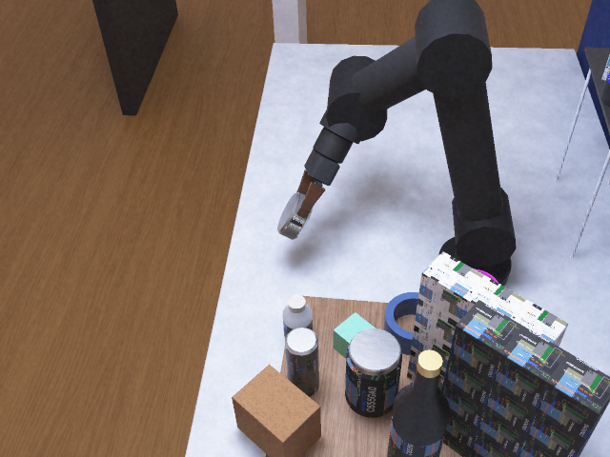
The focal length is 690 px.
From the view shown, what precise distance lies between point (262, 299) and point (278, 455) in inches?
13.39

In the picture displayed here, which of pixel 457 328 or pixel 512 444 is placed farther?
pixel 512 444

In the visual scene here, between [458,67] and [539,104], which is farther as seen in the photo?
[539,104]

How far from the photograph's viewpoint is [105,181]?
2.622 meters

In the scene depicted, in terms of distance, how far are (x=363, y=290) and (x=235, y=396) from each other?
1.213 feet

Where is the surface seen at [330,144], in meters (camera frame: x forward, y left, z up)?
(1.222, -0.045, 0.149)

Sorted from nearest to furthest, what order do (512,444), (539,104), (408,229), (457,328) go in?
(457,328), (512,444), (408,229), (539,104)

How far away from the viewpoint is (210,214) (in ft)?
8.141

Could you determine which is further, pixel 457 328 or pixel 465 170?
pixel 465 170

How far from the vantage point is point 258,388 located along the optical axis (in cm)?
107.2

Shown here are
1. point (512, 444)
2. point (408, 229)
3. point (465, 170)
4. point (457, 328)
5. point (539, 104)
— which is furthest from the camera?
point (539, 104)

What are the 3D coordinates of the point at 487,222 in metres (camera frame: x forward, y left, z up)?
(1.198, -0.316, 0.011)

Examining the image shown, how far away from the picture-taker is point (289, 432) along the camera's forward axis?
1020mm

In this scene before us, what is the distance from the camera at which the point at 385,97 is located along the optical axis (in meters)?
1.123

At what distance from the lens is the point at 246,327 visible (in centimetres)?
127.5

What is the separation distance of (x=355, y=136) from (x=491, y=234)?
291 mm

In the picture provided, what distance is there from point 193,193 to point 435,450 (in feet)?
5.763

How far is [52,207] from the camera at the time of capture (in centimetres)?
253.1

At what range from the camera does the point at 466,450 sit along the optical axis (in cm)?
106.8

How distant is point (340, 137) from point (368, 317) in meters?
0.336

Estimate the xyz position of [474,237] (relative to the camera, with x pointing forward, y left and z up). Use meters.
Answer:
(1.212, -0.296, -0.016)

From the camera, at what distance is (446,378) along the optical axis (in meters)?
0.991

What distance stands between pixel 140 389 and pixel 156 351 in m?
0.132
